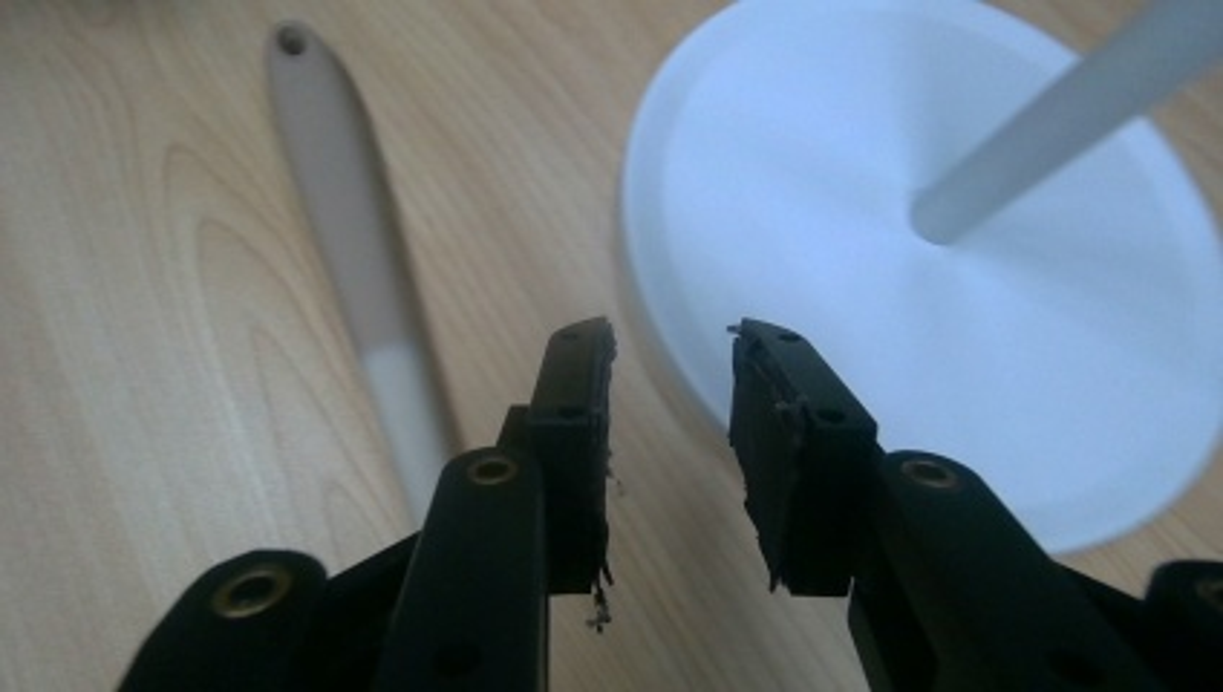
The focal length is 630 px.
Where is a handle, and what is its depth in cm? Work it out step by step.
Pixel: (353, 272)
Opposite edges: (329, 278), (406, 253)
Span in the image = sqrt((406 - 329)**2 + (278 - 253)**2) = 81 px
Actual span ~ 2.3 cm
Distance from the camera = focal length * actual span / span in the image = 630 * 2.3 / 81 = 17.9 cm
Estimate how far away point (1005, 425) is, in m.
0.186
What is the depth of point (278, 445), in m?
0.166
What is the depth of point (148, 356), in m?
0.169
